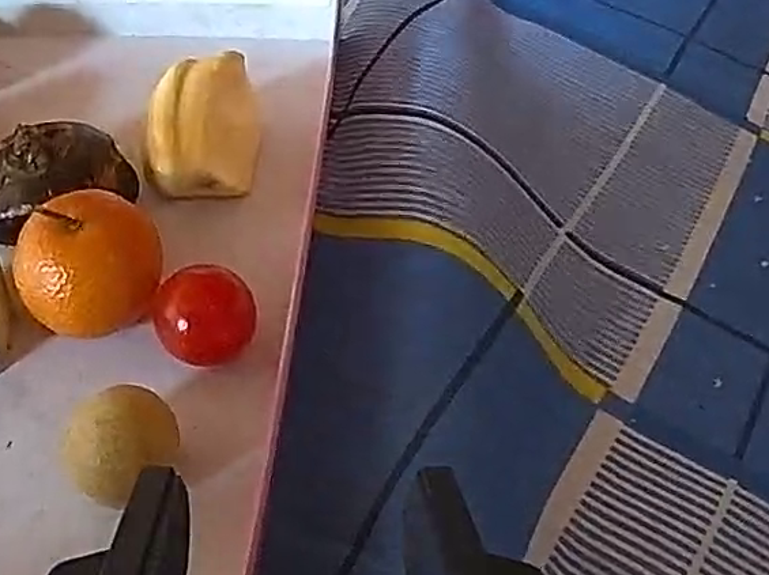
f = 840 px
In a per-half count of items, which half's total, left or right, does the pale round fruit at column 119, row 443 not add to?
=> right
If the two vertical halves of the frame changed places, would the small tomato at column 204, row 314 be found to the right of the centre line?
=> yes
